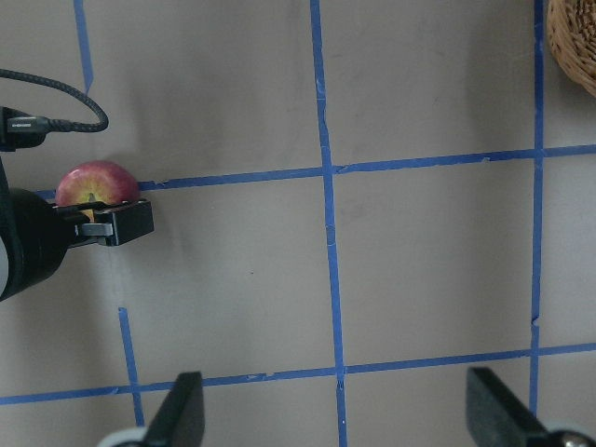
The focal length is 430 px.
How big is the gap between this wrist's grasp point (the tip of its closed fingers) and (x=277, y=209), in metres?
0.33

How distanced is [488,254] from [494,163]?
10.4 cm

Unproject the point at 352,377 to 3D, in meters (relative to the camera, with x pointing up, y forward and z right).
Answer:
(-0.185, 0.523, 0.064)

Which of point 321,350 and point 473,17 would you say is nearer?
point 473,17

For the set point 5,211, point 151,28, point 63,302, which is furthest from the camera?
point 63,302

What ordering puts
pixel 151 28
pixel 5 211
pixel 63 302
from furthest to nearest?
1. pixel 63 302
2. pixel 151 28
3. pixel 5 211

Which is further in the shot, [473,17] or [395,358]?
[395,358]

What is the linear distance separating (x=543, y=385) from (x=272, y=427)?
1.115 ft

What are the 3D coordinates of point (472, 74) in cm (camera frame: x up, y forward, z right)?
(16.1, 46.0, 18.5)

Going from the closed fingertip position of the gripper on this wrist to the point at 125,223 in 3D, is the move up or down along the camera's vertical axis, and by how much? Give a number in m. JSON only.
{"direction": "up", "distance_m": 0.059}

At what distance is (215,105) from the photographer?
18.05 inches

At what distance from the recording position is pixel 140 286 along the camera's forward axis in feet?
1.62

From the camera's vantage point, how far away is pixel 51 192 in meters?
0.47

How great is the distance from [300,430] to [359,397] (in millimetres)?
85

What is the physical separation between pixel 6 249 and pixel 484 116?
454 mm

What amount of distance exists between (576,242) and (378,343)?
25.8 cm

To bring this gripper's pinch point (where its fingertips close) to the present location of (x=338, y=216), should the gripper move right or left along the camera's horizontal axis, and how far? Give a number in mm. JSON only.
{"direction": "right", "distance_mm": 32}

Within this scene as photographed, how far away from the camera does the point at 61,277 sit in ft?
1.60

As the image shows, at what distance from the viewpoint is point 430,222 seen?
0.49 m

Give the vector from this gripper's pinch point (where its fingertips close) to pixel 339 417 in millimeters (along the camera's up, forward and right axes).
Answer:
(-180, 372, 37)

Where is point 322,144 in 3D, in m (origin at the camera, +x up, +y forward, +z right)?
(0.087, 0.469, 0.025)

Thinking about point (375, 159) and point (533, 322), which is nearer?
point (375, 159)

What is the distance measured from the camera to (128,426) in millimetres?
524

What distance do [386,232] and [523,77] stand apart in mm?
220

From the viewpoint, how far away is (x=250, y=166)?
471 millimetres

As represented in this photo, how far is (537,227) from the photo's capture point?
0.49m

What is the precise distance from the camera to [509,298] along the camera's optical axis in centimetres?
51.0
